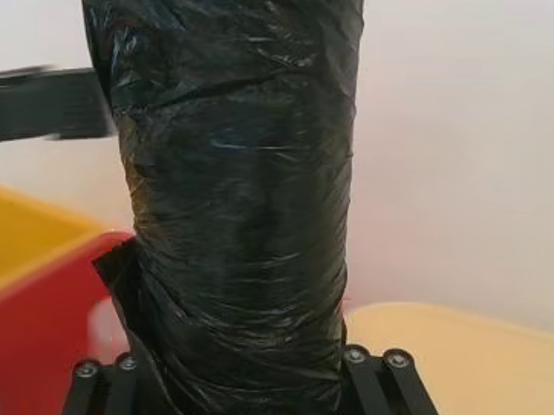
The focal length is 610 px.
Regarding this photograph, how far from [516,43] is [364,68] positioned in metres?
0.09

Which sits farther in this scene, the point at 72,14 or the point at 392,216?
the point at 72,14

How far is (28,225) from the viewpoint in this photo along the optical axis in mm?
457

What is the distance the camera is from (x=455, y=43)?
1.205 feet

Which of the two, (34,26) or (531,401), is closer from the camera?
(531,401)

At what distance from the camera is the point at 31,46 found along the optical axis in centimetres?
50.3

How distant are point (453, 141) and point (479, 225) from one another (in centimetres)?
5.7

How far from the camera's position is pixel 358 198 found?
1.400 feet

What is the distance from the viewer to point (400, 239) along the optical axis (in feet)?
1.39

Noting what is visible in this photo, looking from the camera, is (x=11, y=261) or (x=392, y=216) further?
(x=11, y=261)

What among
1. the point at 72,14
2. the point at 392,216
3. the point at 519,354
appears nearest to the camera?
the point at 519,354

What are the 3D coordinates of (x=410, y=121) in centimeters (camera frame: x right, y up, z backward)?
(8.4, 5.5, -39.4)

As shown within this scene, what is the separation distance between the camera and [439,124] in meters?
0.39

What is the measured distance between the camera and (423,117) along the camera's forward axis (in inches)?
15.36

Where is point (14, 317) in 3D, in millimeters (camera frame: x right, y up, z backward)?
(-159, -67, -355)

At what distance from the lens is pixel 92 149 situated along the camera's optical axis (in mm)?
510

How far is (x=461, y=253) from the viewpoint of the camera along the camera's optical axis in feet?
1.35

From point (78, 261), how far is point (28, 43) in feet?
0.73

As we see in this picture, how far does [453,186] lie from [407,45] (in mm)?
94

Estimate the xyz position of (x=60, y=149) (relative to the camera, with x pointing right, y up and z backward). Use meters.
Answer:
(-0.195, 0.052, -0.526)

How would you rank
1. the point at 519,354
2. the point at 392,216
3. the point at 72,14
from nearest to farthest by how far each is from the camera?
the point at 519,354
the point at 392,216
the point at 72,14

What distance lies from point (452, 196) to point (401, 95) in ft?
0.24

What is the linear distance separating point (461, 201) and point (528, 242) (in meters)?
0.05
